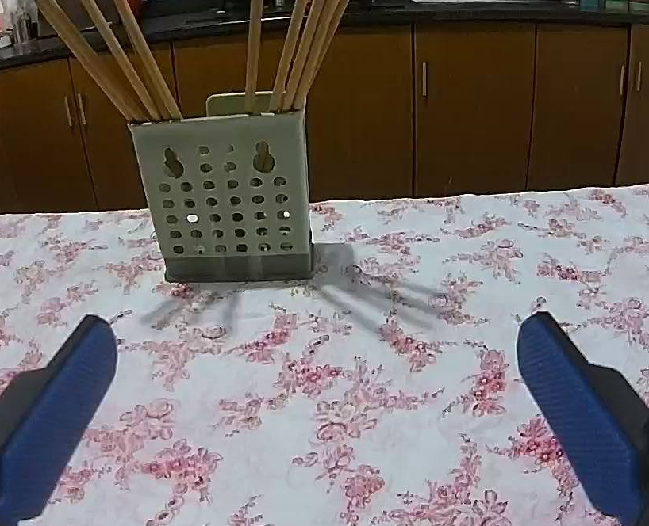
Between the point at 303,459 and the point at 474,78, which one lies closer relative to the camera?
the point at 303,459

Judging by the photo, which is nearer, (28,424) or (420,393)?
(28,424)

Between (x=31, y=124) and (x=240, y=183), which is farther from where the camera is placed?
(x=31, y=124)

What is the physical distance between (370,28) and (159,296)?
1.256 m

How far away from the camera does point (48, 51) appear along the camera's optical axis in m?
1.377

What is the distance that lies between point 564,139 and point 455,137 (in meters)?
0.422

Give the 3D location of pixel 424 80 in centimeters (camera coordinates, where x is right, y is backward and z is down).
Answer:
(32.1, -145.3, -57.5)

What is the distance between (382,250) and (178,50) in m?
1.265

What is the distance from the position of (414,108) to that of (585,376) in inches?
60.04

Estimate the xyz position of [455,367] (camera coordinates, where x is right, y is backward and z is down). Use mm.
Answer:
(86, -313, 71)

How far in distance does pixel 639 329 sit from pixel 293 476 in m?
0.269

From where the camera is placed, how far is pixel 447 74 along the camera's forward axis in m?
1.440

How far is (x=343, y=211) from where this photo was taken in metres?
0.512

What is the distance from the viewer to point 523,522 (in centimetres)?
20.9

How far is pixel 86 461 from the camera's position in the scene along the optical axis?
0.251 m

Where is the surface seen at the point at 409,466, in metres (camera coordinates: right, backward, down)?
(0.046, -0.250, 0.114)

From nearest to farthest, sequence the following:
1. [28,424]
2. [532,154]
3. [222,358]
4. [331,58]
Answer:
[28,424] < [222,358] < [331,58] < [532,154]

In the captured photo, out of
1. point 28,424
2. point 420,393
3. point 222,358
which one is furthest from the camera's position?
point 222,358

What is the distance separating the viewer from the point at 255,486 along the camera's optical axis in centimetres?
24.3

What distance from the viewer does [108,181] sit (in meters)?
1.628

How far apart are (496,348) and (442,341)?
0.039m

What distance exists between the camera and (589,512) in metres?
0.205

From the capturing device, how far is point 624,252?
406mm
